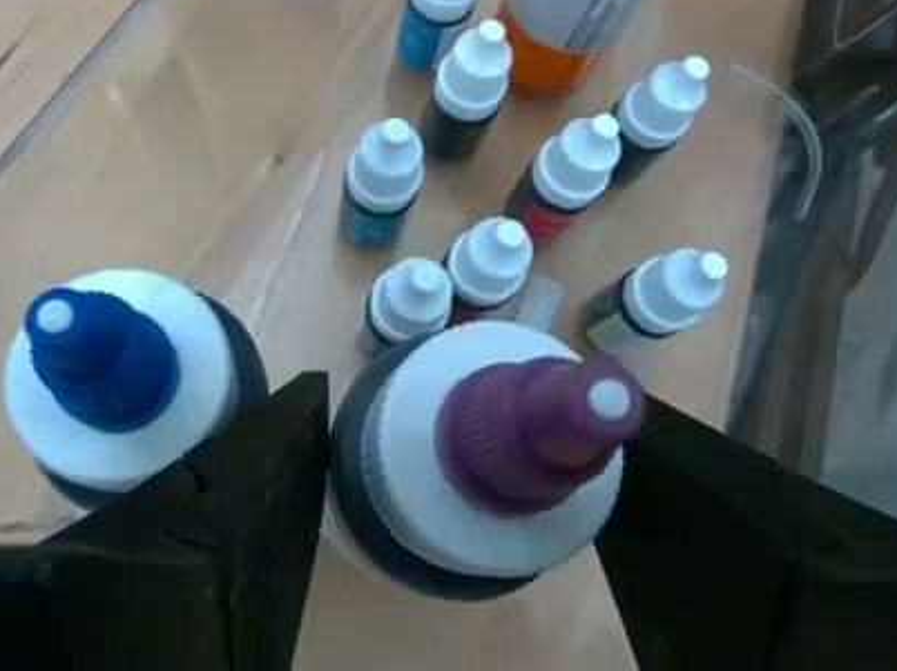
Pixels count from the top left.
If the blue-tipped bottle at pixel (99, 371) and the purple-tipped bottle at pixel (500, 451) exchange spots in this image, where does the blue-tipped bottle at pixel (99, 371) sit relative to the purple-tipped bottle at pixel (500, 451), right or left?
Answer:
Right
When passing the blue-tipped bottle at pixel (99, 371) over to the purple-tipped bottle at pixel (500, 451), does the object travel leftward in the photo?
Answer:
No
